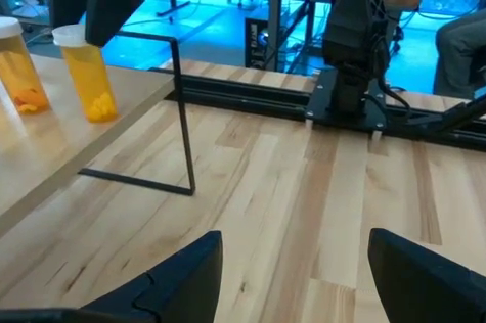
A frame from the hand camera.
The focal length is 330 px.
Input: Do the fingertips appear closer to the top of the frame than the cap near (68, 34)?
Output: No.
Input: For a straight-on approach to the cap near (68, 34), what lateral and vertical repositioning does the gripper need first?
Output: Move 5.2in left and 3.0in up.
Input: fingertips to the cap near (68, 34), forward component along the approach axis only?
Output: It's 4.9in.
